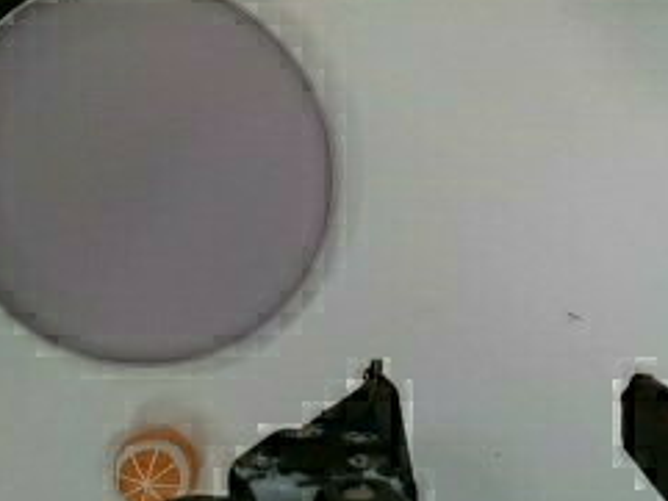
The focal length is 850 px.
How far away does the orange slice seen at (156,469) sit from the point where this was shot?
Roughly 47.6 centimeters.
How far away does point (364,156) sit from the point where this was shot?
Roughly 48.6 centimeters.
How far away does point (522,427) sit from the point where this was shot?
Roughly 48.0 centimeters.
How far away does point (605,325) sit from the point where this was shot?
Roughly 48.3 centimeters.
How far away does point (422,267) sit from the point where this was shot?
Roughly 48.5 centimeters.
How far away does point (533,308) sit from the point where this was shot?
Roughly 48.3 centimeters.
